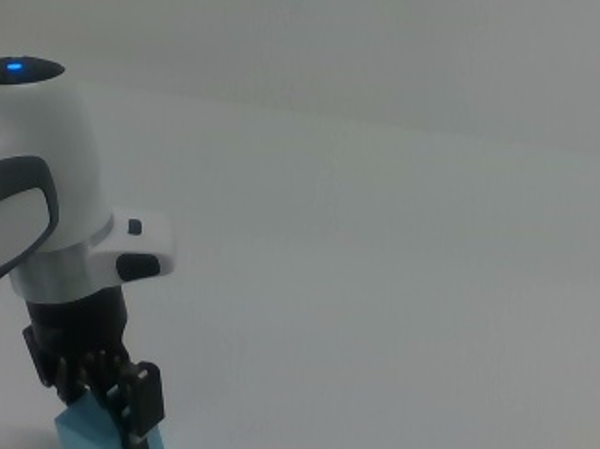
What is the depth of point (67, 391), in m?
0.939
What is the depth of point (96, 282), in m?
0.828
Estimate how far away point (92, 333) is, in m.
0.855
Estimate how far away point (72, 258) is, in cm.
81.3
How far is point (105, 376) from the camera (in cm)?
88.0
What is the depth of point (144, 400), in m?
0.870
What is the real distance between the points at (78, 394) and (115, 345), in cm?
10.9
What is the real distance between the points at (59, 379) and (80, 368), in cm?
4.8
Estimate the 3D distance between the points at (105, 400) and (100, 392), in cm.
0.8
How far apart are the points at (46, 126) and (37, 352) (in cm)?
25.6
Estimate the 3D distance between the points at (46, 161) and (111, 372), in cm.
19.7
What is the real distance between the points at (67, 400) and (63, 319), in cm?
13.8
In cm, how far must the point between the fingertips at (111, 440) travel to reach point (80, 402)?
4.2
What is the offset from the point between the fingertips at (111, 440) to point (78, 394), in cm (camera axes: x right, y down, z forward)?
-2.9, -3.8, 0.4
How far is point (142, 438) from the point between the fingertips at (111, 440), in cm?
5.1
